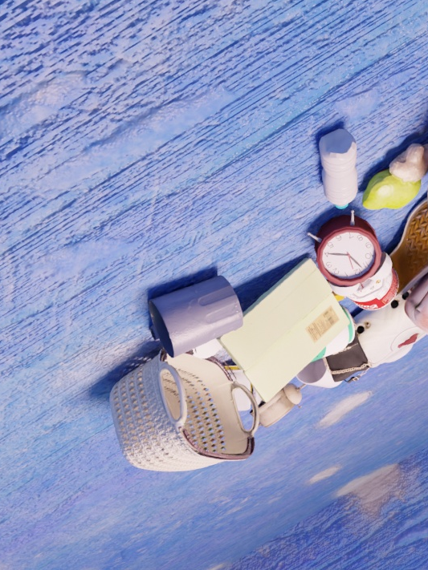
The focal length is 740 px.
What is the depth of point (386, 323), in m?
1.344
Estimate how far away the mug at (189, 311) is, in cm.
101.2
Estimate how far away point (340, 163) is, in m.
0.892
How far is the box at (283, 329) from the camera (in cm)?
109.2
